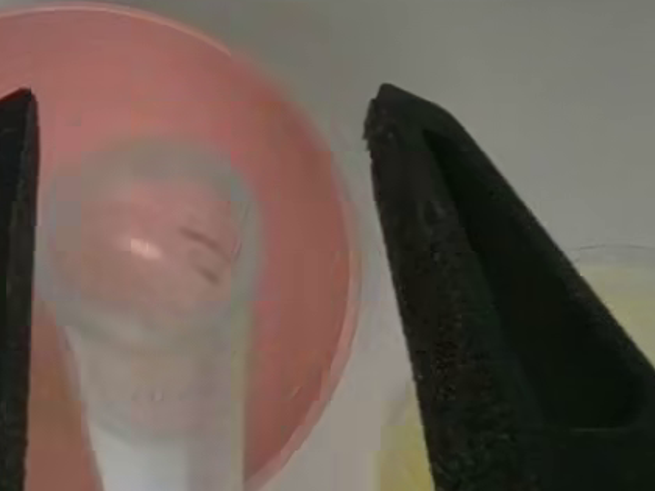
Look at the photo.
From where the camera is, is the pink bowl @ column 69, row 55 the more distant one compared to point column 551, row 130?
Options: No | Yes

No

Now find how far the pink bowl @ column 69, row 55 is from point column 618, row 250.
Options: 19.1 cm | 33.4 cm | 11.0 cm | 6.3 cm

19.1 cm

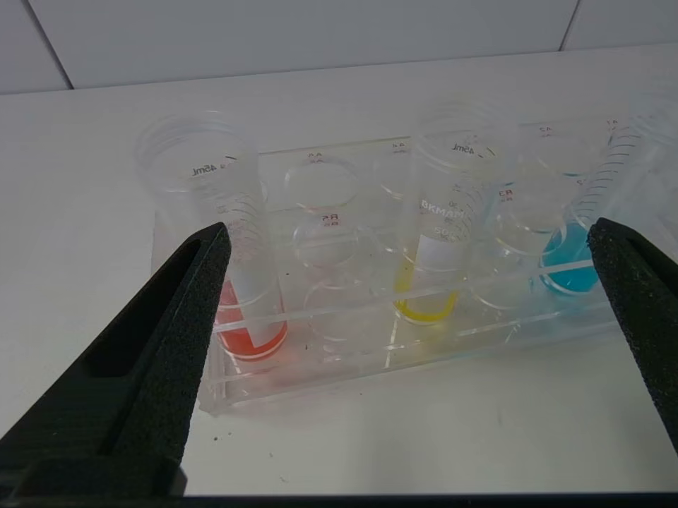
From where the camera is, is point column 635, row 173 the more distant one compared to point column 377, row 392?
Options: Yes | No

Yes

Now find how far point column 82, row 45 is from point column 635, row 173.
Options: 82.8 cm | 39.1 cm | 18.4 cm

39.1 cm

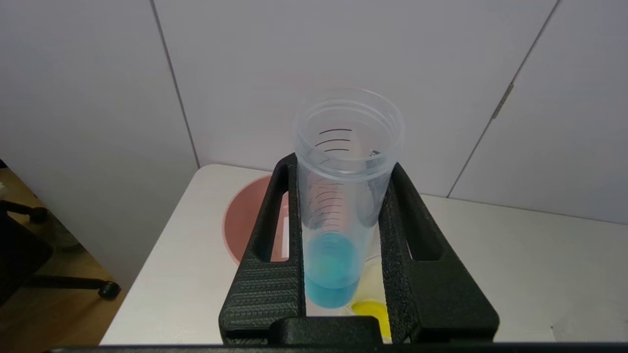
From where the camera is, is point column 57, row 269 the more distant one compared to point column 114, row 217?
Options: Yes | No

Yes

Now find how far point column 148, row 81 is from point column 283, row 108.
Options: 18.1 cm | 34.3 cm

18.1 cm

